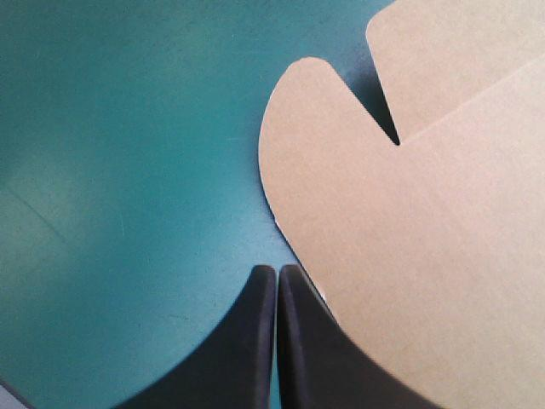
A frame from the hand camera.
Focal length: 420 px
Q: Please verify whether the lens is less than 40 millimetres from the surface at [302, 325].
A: no
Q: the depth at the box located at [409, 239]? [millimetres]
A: 277 millimetres
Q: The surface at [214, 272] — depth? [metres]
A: 0.286 metres
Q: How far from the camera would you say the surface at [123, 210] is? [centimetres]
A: 30.0 centimetres
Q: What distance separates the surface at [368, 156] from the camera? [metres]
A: 0.298 metres
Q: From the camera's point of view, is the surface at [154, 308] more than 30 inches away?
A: no
